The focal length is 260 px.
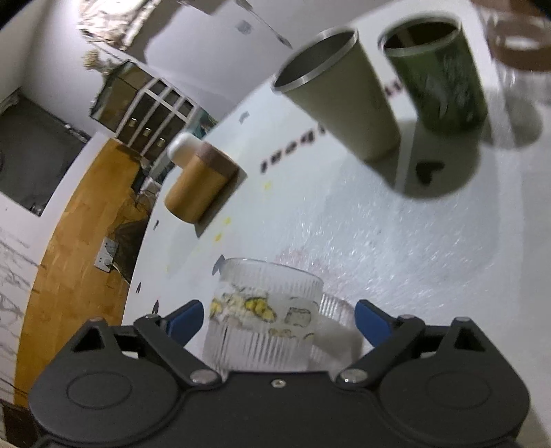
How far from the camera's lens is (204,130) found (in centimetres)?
112.0

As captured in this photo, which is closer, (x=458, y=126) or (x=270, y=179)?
(x=458, y=126)

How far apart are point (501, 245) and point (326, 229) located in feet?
0.46

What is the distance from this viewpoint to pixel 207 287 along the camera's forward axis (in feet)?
1.01

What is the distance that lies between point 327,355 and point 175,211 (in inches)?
12.23

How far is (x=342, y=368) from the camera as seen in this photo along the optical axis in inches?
5.97

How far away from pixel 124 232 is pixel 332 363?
1.12 metres

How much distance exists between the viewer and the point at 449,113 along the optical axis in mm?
144

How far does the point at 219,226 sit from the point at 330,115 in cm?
23.1

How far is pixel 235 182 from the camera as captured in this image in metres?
0.39

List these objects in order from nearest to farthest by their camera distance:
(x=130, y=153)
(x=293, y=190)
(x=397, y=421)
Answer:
1. (x=397, y=421)
2. (x=293, y=190)
3. (x=130, y=153)

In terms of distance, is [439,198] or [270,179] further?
[270,179]

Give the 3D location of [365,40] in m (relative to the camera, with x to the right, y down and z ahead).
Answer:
(0.146, -0.341, 0.323)

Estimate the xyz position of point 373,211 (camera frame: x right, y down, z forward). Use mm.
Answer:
(72, -22, 191)

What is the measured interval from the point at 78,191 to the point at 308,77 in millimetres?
1379

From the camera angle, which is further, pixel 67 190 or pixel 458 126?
pixel 67 190

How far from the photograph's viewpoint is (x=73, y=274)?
2.857ft

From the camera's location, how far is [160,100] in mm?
929

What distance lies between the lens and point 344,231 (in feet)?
0.66

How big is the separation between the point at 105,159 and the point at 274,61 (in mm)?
1074

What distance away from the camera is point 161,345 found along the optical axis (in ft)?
0.22

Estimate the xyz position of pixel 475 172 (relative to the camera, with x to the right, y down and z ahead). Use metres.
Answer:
(0.138, -0.047, 0.138)

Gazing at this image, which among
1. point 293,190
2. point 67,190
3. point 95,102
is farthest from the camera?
point 67,190
